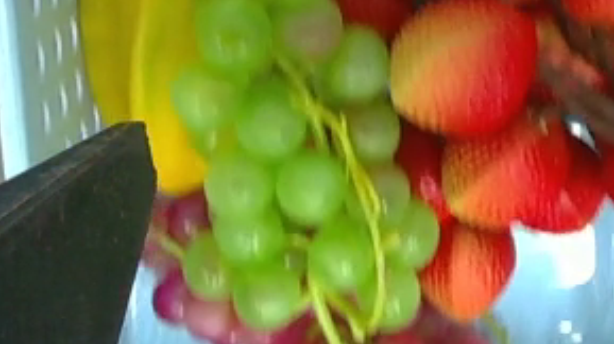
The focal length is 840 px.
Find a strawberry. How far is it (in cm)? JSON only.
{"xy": [462, 58], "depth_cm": 21.1}
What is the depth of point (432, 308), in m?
0.273
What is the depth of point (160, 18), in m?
0.206
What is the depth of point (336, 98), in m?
0.214
